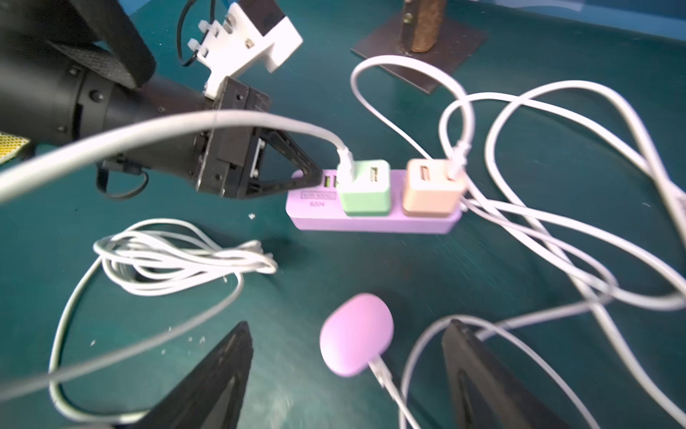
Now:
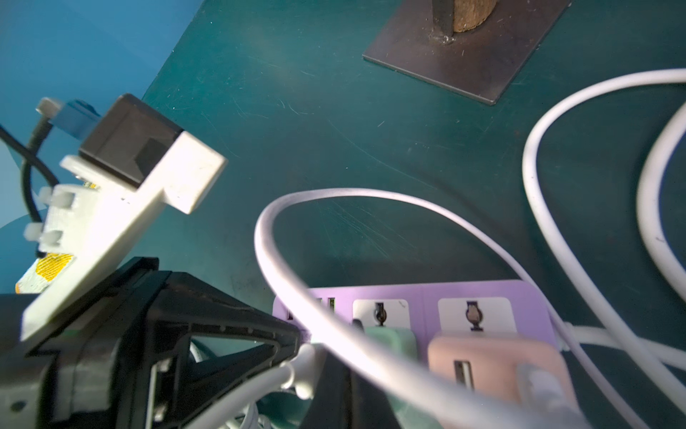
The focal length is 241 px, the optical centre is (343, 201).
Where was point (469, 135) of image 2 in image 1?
[413, 108]
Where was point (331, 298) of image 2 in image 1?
[326, 174]
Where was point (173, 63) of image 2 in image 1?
[163, 8]
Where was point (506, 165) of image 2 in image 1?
[431, 125]
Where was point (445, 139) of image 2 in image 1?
[400, 107]
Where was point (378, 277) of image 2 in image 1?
hidden
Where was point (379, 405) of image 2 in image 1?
on the gripper
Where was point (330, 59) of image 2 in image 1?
[326, 45]
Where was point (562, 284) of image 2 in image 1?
hidden
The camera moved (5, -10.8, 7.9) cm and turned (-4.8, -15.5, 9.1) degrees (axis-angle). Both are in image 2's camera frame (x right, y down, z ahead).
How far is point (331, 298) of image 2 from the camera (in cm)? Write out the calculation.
Same point in image 1: (326, 174)
Lens distortion: small
Without the rotation = (326, 174) rotated by (4.8, 15.5, -9.1) degrees = (386, 151)
Parallax in y = 151 - 298 = -147 px
Pixels from centre = 151 - 201 = -50 px
Depth = (focal length * move down - pixels from centre * move ahead) / parallax = (241 * (-10.8) - (-50) * 7.9) / (-147) = (-2602.8 - (-395)) / (-147) = -2207.8 / (-147) = 15.0 cm
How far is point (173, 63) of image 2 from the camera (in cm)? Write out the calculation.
Same point in image 1: (163, 8)
Lens distortion: small, but non-square pixels can throw off triangulation
Depth by eye ~ 47.3 cm
